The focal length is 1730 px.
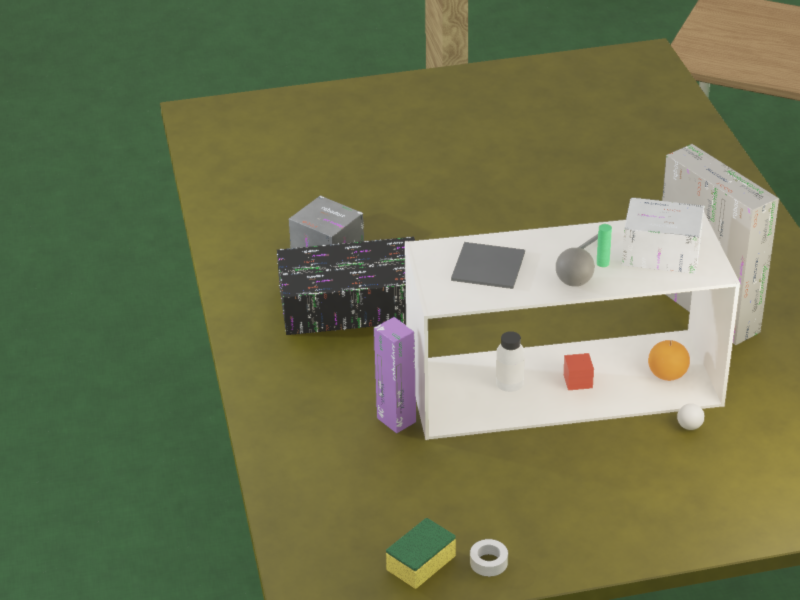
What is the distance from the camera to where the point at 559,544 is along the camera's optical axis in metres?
2.424

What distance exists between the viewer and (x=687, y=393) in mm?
2667

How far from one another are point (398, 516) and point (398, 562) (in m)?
0.125

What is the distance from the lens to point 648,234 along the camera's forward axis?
2501 millimetres

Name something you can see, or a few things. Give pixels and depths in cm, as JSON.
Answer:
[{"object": "sponge", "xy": [421, 552], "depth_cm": 236.1}, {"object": "box", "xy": [662, 235], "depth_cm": 249.7}]

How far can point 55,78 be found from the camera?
5112 mm

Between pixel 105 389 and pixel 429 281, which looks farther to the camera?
pixel 105 389

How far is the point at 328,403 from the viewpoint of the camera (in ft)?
8.765

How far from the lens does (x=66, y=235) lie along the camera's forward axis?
4473mm

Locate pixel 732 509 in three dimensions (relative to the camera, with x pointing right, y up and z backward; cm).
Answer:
(47.5, -29.9, -247.2)

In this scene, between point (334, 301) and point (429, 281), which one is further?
point (334, 301)

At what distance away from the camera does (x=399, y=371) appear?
254.6cm

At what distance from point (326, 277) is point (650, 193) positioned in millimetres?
667

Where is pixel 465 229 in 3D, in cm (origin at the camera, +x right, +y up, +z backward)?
(11.5, 12.3, -303.3)

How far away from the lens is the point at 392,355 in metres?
2.525

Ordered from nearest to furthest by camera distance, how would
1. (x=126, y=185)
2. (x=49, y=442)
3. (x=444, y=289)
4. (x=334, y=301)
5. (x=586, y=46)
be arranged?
(x=444, y=289)
(x=334, y=301)
(x=49, y=442)
(x=126, y=185)
(x=586, y=46)

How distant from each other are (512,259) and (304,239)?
51.8 centimetres

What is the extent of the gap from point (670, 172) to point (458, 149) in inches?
23.53
